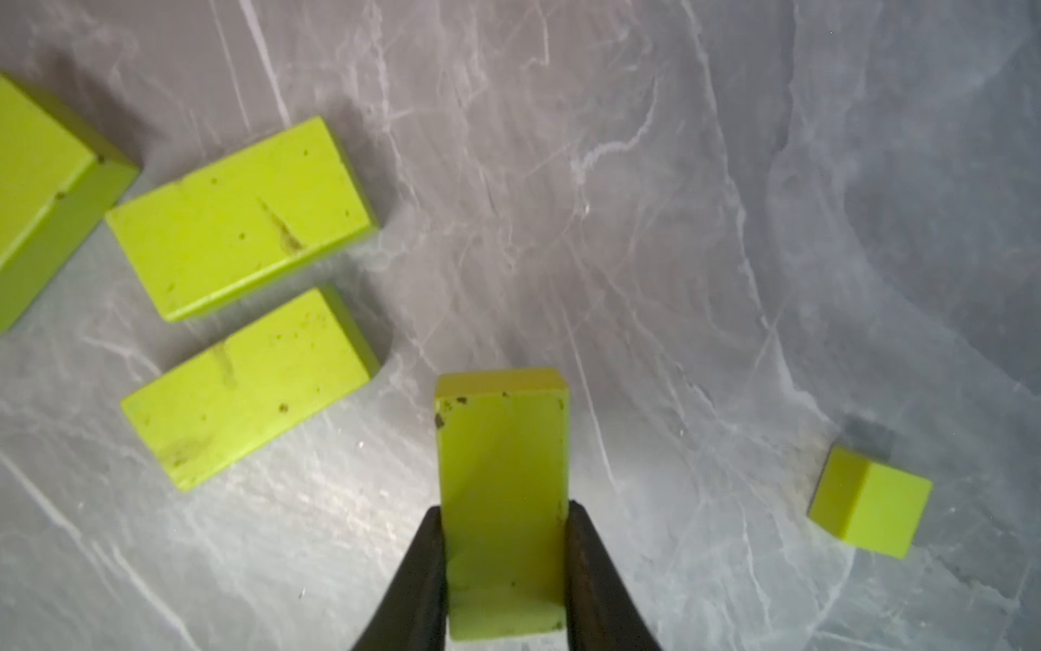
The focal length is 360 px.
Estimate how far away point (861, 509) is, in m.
0.134
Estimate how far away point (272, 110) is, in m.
0.111
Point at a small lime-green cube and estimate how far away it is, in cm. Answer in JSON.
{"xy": [870, 500], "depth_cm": 13.4}
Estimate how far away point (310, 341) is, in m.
0.106
